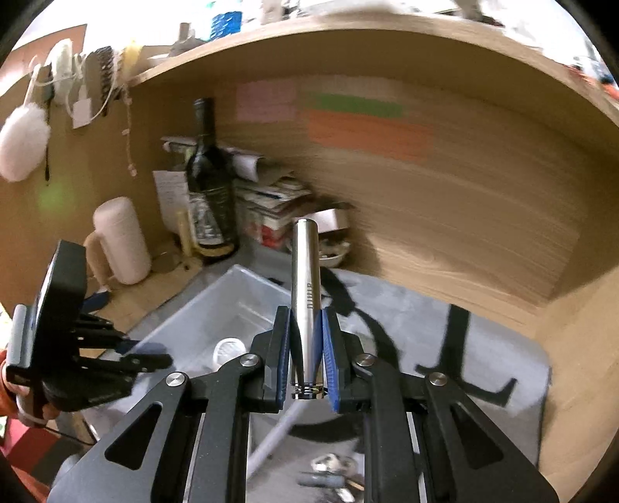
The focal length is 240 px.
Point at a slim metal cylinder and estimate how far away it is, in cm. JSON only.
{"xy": [306, 341], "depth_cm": 10.8}
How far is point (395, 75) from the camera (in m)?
0.235
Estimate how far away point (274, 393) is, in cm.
6.5
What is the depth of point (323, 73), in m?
0.303
